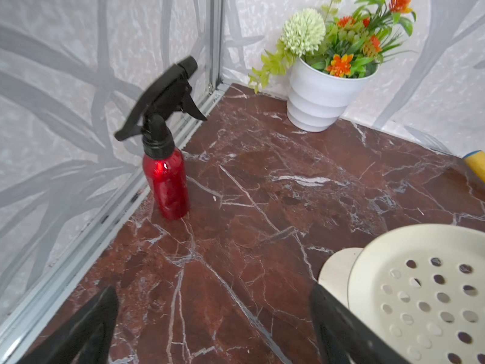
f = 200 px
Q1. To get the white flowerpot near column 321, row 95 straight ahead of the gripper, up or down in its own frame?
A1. up

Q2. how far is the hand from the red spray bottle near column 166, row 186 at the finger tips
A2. 158 mm

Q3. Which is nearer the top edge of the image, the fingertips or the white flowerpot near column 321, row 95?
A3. the white flowerpot near column 321, row 95

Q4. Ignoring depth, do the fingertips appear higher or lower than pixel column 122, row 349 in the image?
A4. higher

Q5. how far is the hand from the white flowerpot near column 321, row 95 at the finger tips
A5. 344 mm

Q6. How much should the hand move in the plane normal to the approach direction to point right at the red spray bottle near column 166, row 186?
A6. 55 mm to the left, 24 mm down

